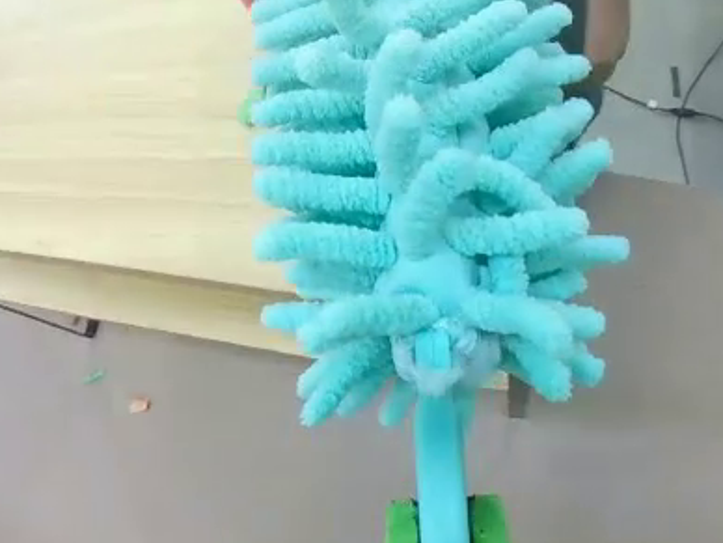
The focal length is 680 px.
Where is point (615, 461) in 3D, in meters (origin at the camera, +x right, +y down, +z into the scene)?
(0.181, 0.134, 0.448)

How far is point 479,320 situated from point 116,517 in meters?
0.520

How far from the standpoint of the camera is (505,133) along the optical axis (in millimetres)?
121

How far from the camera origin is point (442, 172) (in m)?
0.108

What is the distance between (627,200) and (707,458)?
0.677ft

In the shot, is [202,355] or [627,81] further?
[627,81]

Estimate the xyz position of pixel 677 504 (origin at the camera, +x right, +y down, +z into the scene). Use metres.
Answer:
(0.224, 0.162, 0.426)

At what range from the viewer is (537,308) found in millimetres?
110

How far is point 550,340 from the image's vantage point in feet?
0.357

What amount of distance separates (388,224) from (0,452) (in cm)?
59.6

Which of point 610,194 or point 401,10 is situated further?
point 610,194

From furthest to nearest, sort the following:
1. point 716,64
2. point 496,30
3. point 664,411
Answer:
point 716,64
point 664,411
point 496,30

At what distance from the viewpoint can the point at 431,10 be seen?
0.122m

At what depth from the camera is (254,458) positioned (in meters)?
0.515

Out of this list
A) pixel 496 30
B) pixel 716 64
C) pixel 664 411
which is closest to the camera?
pixel 496 30

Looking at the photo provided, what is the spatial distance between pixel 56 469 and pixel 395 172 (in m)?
0.554

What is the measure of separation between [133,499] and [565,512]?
13.83 inches

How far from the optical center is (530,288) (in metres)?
0.121

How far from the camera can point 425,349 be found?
0.359 feet

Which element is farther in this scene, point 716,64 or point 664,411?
point 716,64

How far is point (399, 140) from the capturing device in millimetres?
111

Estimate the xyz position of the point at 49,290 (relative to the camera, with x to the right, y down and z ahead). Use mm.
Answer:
(-196, 8, 397)

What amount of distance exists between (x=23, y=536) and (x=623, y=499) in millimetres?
521
